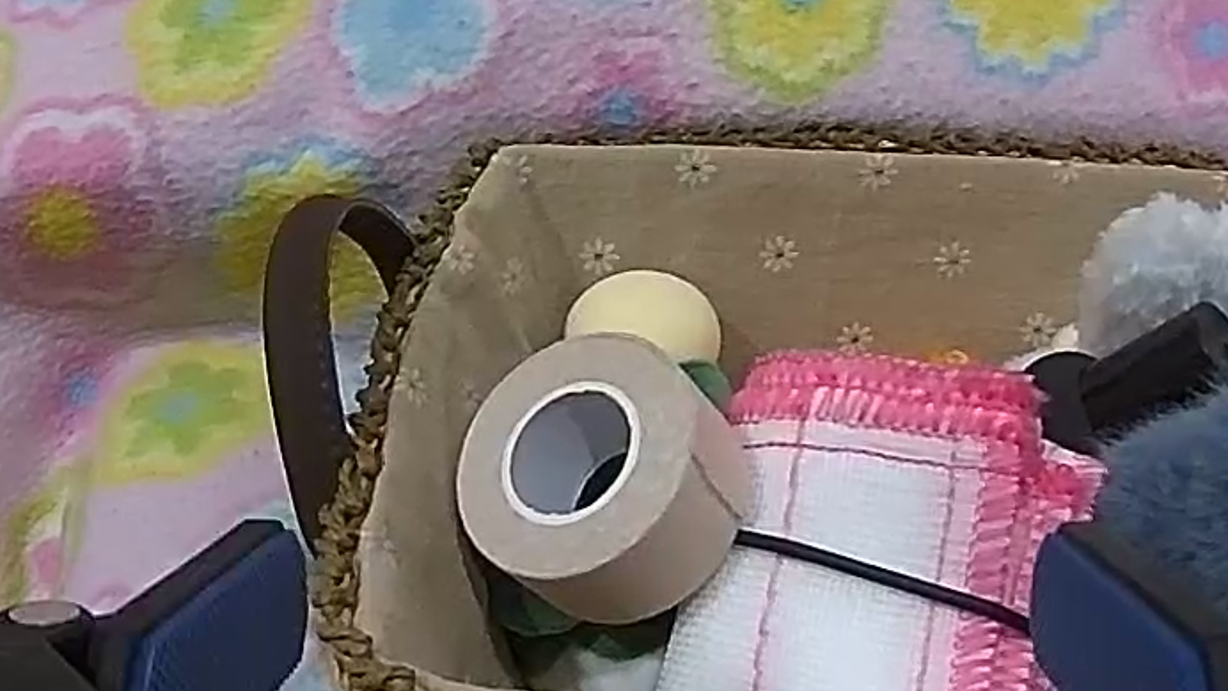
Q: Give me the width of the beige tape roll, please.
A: 5.3 cm
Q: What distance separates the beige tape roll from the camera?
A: 23.7 cm
